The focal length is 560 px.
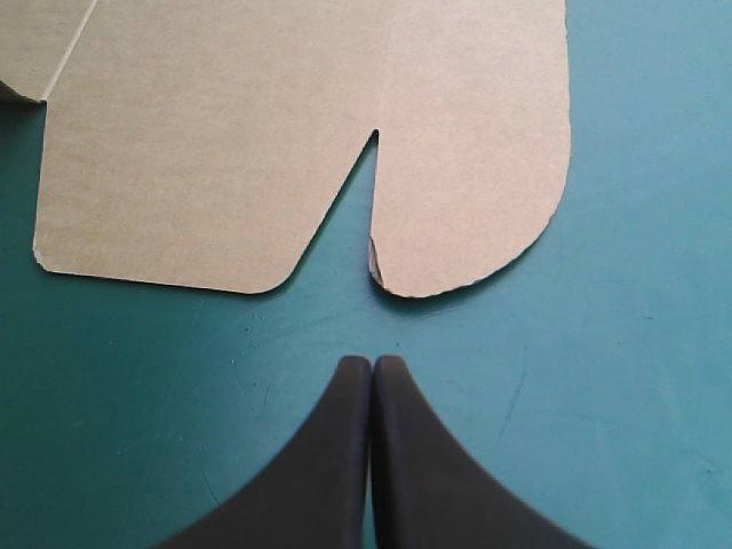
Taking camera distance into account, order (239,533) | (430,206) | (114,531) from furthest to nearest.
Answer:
(430,206) > (114,531) > (239,533)

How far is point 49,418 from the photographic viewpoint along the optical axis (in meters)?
0.23

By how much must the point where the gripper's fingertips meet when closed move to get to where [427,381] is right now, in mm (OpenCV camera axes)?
(25, 24, 114)

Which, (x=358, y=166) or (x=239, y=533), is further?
(x=358, y=166)

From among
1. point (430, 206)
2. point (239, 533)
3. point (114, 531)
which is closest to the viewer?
point (239, 533)

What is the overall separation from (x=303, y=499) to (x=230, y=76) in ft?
0.90

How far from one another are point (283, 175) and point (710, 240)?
0.20m

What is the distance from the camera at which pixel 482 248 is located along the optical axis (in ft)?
0.86

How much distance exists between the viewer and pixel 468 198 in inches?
10.77

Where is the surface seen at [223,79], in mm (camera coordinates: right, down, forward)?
(-76, -90, 305)

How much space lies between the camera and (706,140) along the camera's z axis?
0.954ft

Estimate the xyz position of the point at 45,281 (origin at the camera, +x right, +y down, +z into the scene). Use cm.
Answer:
(-14.3, 1.5, 25.5)

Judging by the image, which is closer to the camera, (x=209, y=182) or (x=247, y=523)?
(x=247, y=523)

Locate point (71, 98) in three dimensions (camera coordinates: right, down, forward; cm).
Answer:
(-15.3, -7.8, 29.9)

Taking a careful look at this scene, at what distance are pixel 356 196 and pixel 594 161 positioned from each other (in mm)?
121

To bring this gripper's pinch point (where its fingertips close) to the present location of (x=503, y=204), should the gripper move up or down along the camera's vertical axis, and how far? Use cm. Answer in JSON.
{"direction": "up", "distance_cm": 5.3}

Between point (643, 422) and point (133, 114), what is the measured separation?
278mm

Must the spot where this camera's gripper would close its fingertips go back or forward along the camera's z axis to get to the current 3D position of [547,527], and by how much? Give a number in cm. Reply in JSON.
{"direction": "back", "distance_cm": 5.8}

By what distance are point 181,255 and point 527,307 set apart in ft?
0.52

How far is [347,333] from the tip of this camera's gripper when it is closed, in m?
0.12

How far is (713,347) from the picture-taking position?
9.57 inches

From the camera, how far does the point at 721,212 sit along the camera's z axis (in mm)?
272

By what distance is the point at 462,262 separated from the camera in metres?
0.26

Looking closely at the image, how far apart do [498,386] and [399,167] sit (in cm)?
11.4

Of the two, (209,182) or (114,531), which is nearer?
(114,531)

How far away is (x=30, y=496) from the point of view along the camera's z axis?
217 mm

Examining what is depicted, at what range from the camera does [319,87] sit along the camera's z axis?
0.994ft
